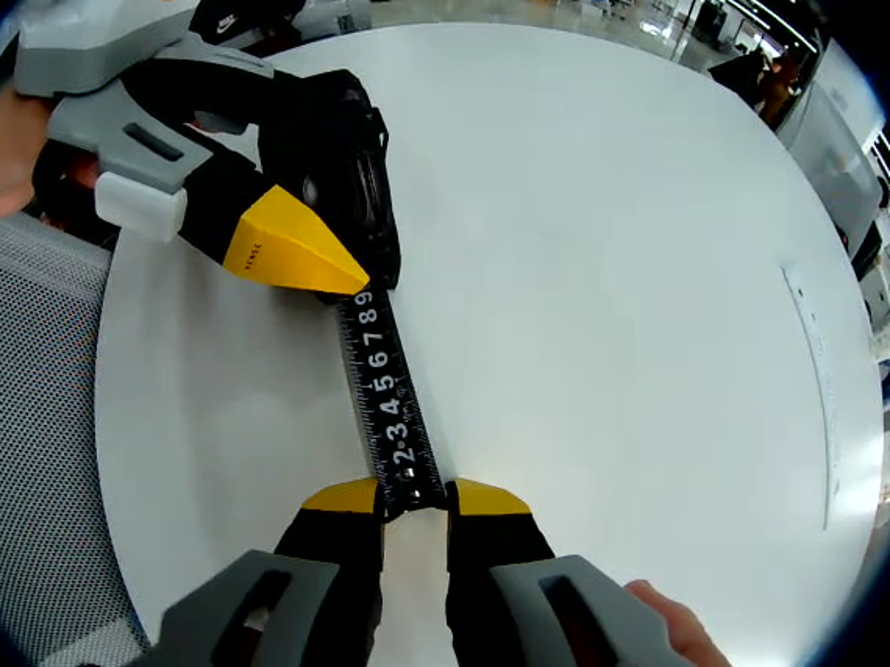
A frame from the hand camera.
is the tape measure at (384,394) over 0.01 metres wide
yes
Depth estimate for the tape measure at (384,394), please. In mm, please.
114 millimetres
